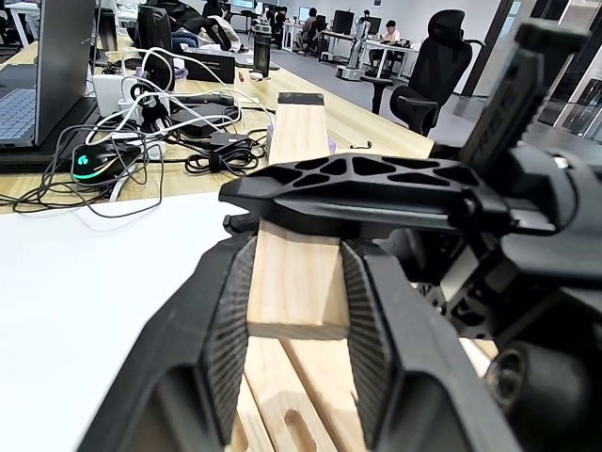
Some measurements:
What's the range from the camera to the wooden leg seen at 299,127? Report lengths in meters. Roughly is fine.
Around 0.16m.

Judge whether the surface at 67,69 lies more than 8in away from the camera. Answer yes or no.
Yes.

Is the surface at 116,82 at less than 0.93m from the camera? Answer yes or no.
Yes.

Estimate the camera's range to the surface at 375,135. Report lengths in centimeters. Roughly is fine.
Around 87cm.

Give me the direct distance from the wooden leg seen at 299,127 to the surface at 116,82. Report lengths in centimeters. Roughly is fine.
Around 57cm.

